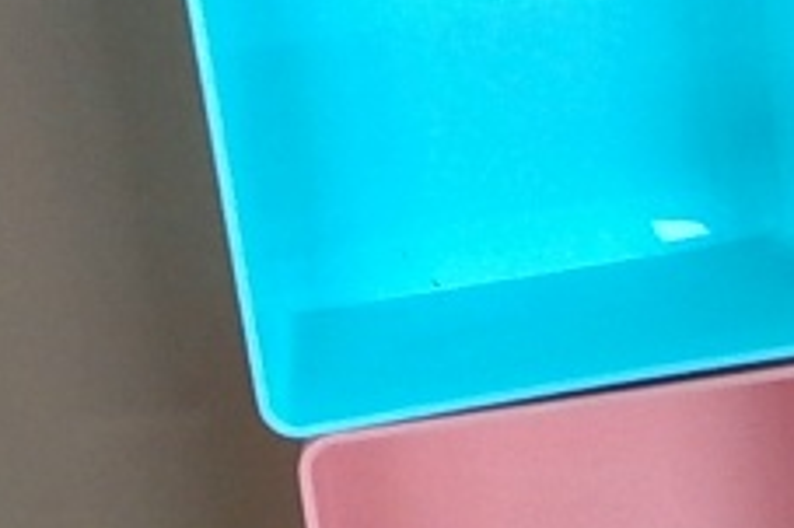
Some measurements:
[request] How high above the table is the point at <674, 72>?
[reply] Approx. 0.0cm.
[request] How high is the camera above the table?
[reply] Approx. 56.1cm.
